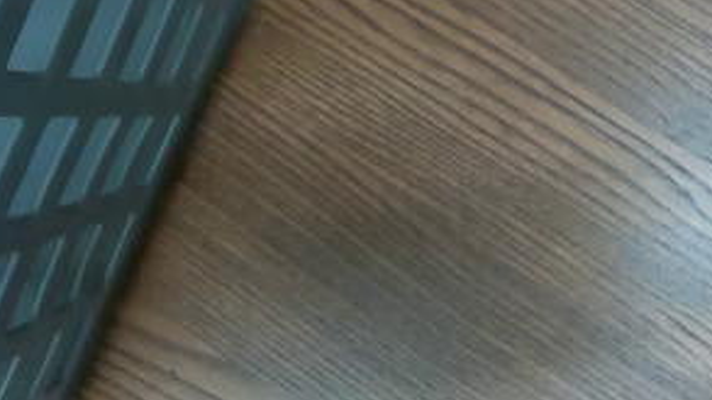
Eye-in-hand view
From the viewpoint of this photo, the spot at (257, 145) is 12.4 inches away.
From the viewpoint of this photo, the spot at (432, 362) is 11.9 inches away.
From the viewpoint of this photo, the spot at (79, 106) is 8.1 inches away.
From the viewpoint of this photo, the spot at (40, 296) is 9.4 inches away.
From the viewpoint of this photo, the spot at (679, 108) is 10.8 inches away.
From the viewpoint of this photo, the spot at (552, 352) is 11.5 inches away.
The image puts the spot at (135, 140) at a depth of 9.9 inches.
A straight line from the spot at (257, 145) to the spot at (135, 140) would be 2.7 inches long.
